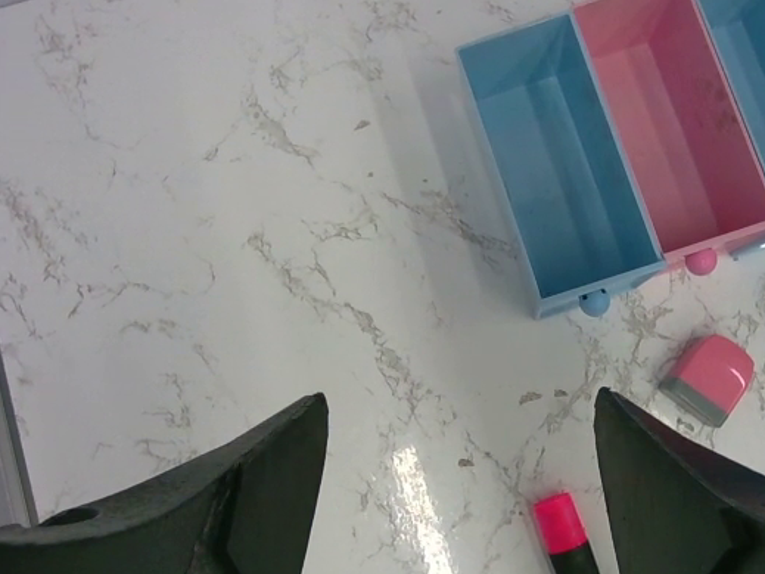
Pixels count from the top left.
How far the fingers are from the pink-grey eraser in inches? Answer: ~10.9 inches
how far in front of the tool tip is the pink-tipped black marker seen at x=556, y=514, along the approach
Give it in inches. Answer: ~2.6 inches
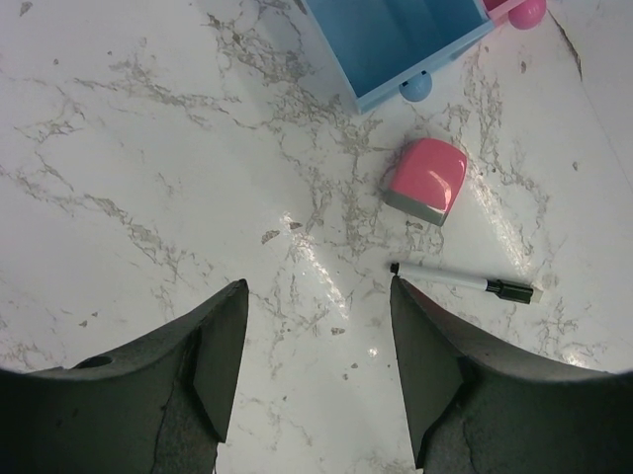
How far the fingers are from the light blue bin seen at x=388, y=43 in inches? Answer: ~7.4 inches
